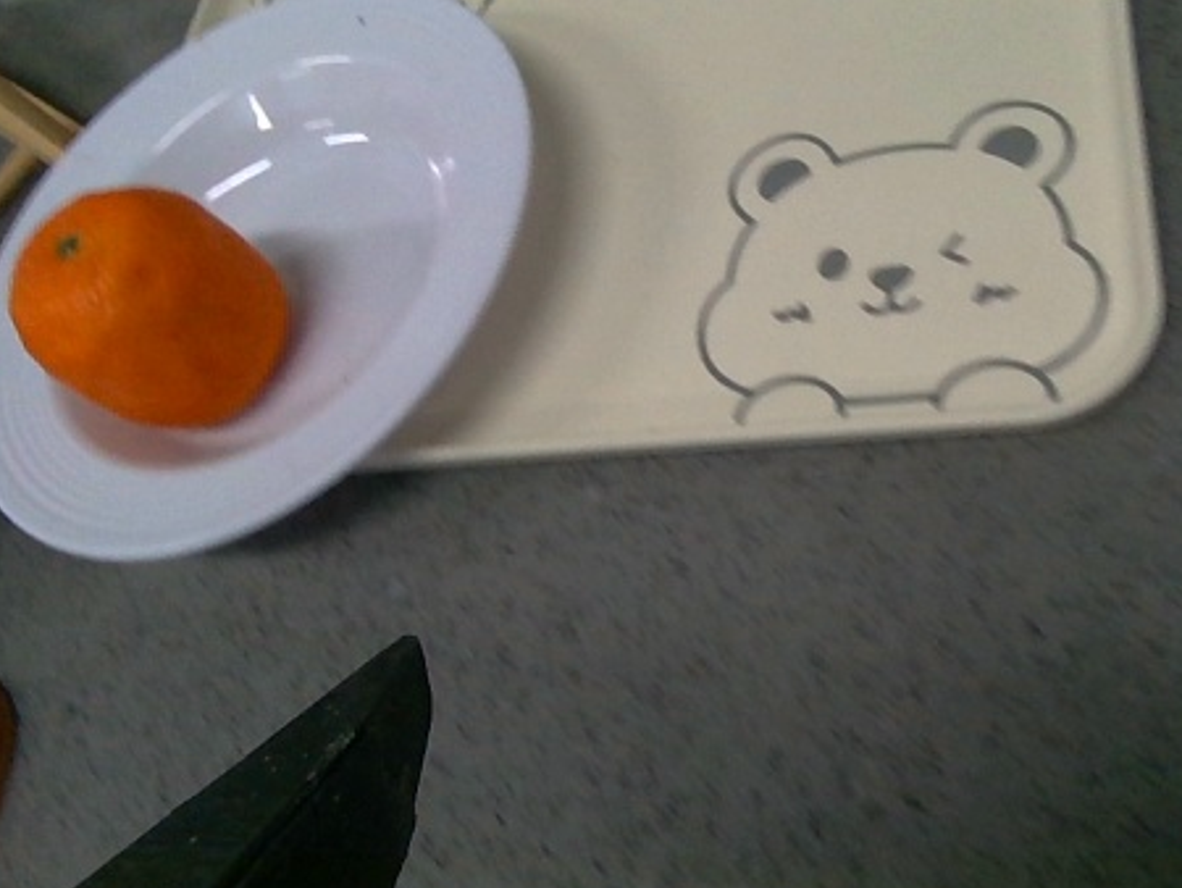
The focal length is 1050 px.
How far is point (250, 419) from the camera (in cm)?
35.0
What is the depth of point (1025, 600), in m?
0.253
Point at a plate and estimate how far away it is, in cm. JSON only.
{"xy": [348, 127], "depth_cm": 39.9}
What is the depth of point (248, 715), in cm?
30.8
